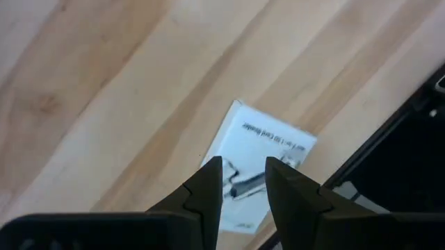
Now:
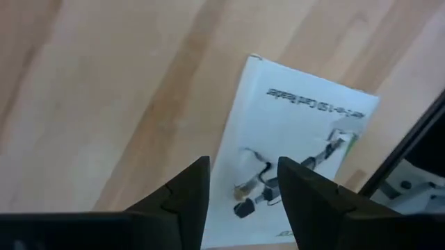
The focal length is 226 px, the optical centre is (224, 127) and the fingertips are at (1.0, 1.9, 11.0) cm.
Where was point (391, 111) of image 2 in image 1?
[327, 148]
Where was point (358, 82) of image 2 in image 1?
[305, 126]
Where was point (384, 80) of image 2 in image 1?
[324, 127]
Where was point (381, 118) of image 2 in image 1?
[318, 152]
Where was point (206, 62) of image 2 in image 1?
[206, 103]
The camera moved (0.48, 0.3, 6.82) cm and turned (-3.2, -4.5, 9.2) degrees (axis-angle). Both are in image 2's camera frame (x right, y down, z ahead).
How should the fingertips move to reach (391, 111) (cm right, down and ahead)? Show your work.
Match in image 1: (327, 148)
Lens distortion: small
Corrected for the turn = (327, 148) rotated by (3.2, 4.5, -9.2) degrees = (350, 117)
Parallax in x = 350 − 391 = -41 px
Pixels from centre = 350 − 224 = 126 px
Depth = (focal length × move right − pixels from centre × move ahead) / parallax = (226 × 0.48 − 126 × 6.82) / (-41) = (108.48 − 859.32) / (-41) = -750.84 / (-41) = 18.3 cm
Right of the camera ≈ 13.7 cm
Down from the camera ≈ -1.3 cm
Offset = (right, down, depth) − fingertips = (13.7, -1.3, 18.3) − (1.0, 1.9, 11.0) = (12.7, -3.2, 7.3) cm
Between the fingers? no
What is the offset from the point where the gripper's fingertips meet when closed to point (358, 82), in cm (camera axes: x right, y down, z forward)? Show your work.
Match in image 1: (305, 126)
Lens distortion: small
Corrected for the turn = (305, 126) rotated by (3.2, 4.5, -9.2) degrees = (324, 98)
Parallax in x = 324 − 358 = -34 px
Pixels from centre = 324 − 224 = 100 px
Depth = (focal length × move right − pixels from centre × move ahead) / parallax = (226 × 0.48 − 100 × 6.82) / (-34) = (108.48 − 682) / (-34) = -573.52 / (-34) = 16.9 cm
Right of the camera = (x − centre x) × depth / focal length = (358 − 224) × 16.9 / 226 = 10.0 cm
Down from the camera = (y − centre y) × depth / focal length = (82 − 127) × 16.9 / 226 = -3.4 cm
Offset = (right, down, depth) − fingertips = (10.0, -3.4, 16.9) − (1.0, 1.9, 11.0) = (9.0, -5.3, 5.9) cm
Between the fingers? no
